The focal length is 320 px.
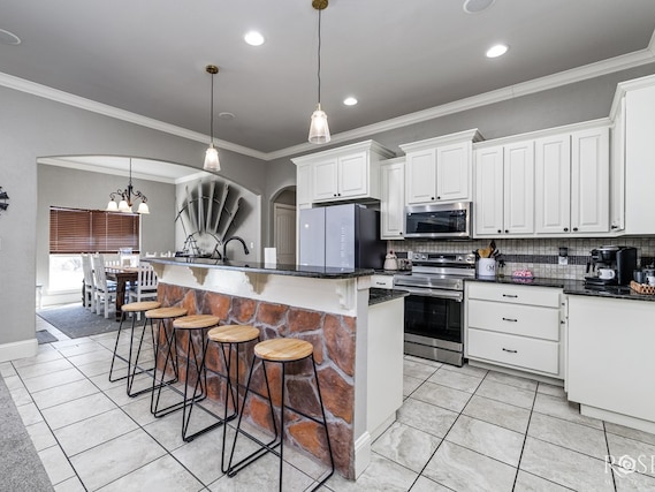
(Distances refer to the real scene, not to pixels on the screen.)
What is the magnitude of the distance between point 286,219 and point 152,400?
4.53 metres

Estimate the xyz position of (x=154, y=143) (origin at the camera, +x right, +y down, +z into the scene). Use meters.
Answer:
(-2.38, -1.40, 4.33)

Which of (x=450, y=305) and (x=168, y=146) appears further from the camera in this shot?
(x=168, y=146)

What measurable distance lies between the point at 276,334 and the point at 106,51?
112 inches

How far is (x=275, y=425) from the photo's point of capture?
6.79ft

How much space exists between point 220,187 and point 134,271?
8.88ft

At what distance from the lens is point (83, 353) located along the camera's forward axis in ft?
11.5

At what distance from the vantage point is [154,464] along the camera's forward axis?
176 centimetres

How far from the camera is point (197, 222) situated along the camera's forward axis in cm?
749

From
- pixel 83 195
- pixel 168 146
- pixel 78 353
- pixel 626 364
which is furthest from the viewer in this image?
pixel 83 195

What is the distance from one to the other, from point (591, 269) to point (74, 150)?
219 inches

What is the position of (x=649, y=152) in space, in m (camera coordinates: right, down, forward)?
(2.21, -0.64, 2.35)

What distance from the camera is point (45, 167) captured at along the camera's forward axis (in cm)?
599

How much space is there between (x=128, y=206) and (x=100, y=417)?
481 cm

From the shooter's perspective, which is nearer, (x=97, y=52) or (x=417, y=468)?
(x=417, y=468)

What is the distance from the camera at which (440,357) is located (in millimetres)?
3434

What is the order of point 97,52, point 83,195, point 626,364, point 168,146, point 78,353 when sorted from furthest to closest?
point 83,195
point 168,146
point 78,353
point 97,52
point 626,364

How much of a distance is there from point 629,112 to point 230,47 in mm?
3083

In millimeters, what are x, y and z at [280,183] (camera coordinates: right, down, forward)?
(-859, -1109, 5765)

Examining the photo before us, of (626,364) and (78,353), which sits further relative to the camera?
(78,353)

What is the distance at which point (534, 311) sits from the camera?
2927mm

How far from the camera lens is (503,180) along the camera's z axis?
11.1 feet

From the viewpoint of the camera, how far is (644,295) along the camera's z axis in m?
2.23
